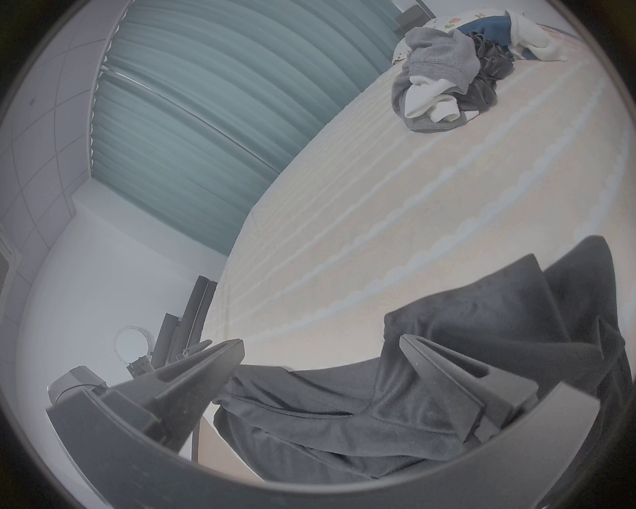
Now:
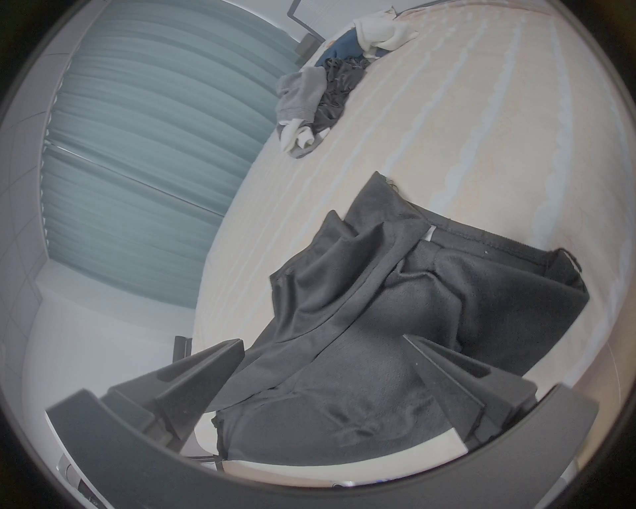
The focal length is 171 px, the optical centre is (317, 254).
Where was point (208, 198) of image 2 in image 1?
[268, 151]
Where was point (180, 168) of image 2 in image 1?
[245, 113]
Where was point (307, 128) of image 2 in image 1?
[453, 99]
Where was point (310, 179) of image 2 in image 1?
[453, 169]
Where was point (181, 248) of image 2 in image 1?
[228, 194]
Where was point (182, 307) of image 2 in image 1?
[213, 249]
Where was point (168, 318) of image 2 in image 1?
[197, 258]
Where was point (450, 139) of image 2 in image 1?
out of view
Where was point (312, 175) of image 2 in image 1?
[456, 165]
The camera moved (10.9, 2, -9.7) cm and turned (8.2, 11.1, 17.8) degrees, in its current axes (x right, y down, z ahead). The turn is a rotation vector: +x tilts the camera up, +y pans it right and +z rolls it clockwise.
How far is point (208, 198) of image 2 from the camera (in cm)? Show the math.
Match in image 1: (268, 151)
Lens distortion: too large to triangulate
Depth by eye ≈ 141.5 cm
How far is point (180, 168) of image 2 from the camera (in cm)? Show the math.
Match in image 1: (245, 113)
Lens distortion: too large to triangulate
Depth by eye ≈ 114.7 cm
